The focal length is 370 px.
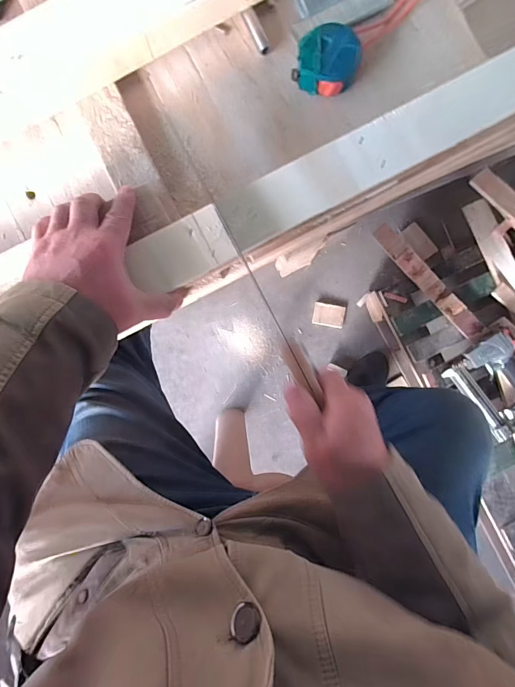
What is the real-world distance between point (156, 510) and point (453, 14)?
66.8 centimetres

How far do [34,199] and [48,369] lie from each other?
23.6 centimetres

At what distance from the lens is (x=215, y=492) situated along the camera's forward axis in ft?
1.475

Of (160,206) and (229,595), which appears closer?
(229,595)

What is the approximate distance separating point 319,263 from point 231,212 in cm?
70.1

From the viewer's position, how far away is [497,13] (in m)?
0.741

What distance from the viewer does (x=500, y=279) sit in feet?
2.908

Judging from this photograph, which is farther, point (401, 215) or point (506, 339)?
point (401, 215)

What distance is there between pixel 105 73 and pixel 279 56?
0.650 feet

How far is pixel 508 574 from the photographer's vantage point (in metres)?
0.947

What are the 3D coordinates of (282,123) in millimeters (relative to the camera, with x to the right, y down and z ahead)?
(29, -253, 427)

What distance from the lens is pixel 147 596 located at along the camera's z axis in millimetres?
268

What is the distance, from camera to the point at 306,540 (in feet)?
1.298

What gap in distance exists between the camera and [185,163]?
0.422 metres

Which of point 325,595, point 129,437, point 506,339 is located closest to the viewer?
point 325,595

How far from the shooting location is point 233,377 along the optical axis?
3.345 feet

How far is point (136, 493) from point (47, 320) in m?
0.246

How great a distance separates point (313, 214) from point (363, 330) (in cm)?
69.9

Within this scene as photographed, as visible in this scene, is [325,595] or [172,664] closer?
[172,664]

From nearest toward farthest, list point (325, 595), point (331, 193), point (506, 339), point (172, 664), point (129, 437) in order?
point (172, 664), point (325, 595), point (331, 193), point (129, 437), point (506, 339)

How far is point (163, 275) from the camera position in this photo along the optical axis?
362mm

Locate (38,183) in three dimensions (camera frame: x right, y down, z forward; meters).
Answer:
(-0.248, -0.181, 0.420)

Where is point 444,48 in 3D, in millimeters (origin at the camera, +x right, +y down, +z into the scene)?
(217, -341, 429)
